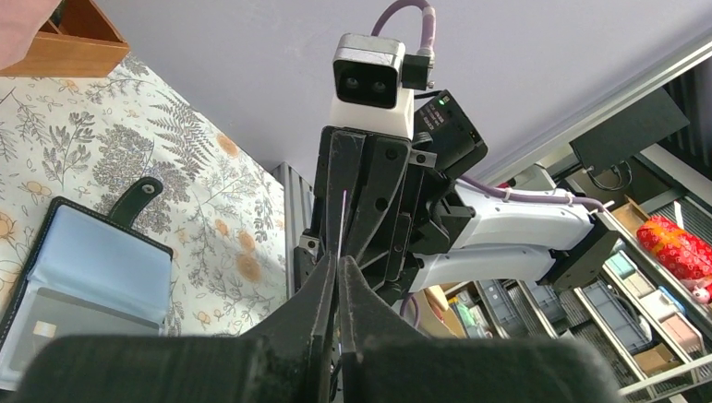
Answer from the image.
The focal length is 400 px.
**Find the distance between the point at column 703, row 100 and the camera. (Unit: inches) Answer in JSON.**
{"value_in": 139.0}

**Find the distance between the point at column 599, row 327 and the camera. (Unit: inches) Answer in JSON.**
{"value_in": 140.6}

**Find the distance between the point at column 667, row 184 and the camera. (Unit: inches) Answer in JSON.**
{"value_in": 166.1}

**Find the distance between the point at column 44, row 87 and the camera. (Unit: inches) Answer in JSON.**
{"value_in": 13.8}

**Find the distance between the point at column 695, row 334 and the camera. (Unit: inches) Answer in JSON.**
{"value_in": 126.6}

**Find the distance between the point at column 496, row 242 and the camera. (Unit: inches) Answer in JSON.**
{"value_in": 17.7}

